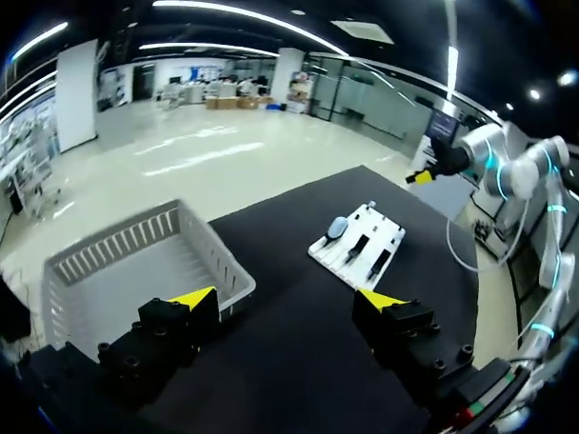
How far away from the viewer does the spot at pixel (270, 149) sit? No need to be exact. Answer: Approx. 288 cm.
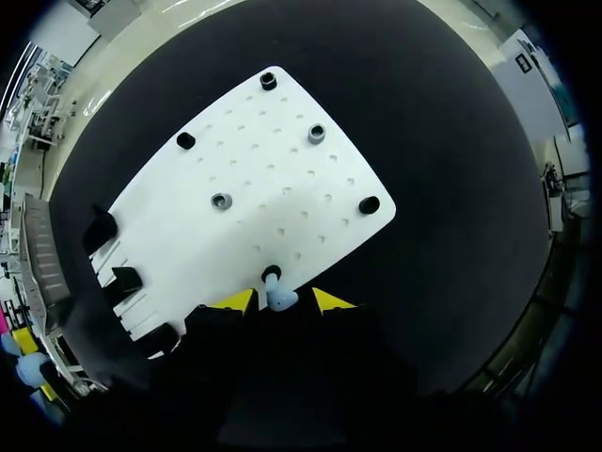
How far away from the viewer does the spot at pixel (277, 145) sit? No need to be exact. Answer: Approx. 13 cm.
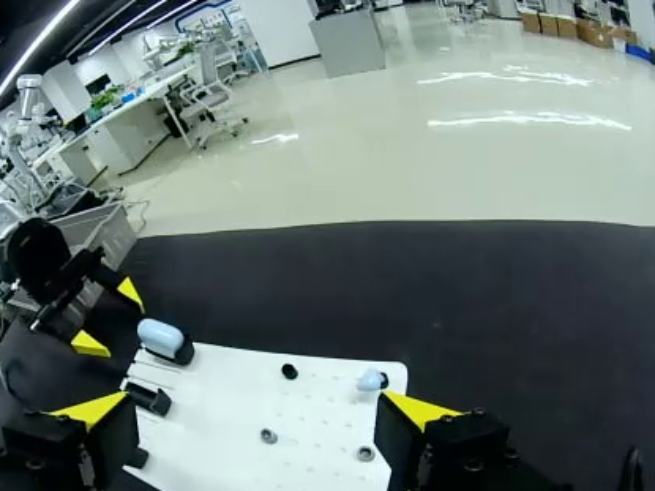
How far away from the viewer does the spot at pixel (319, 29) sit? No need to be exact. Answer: Approx. 327 cm.
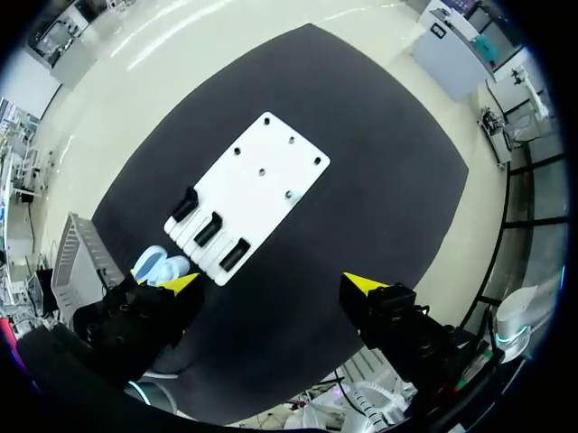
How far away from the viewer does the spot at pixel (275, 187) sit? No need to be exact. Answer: Approx. 33 cm.
